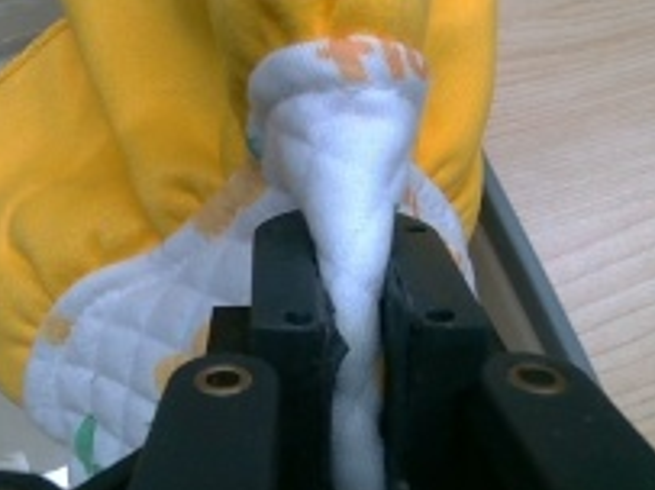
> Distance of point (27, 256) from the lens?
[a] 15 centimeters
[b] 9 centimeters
a
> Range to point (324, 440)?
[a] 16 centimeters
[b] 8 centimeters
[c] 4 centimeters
b
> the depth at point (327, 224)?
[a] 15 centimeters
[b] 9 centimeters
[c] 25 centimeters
b
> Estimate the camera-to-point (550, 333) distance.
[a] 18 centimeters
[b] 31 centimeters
a
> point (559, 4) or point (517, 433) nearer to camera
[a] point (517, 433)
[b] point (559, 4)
a
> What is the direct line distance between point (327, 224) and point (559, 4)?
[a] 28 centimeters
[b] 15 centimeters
a
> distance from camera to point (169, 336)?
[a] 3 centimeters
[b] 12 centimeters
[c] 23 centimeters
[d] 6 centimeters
b
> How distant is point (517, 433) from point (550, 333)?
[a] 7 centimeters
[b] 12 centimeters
b
